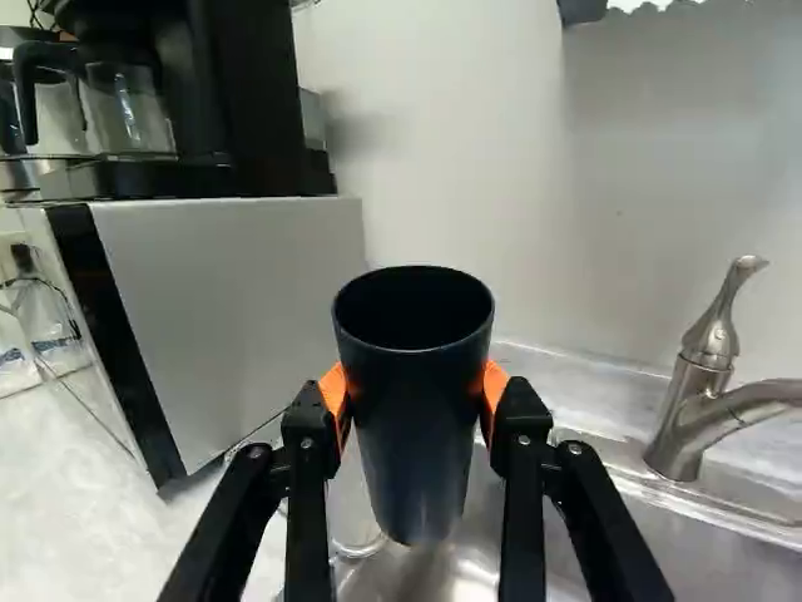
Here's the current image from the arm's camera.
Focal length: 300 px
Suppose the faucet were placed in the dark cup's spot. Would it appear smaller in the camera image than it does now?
no
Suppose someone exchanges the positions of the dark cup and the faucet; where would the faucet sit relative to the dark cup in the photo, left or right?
left
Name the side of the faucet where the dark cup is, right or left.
left
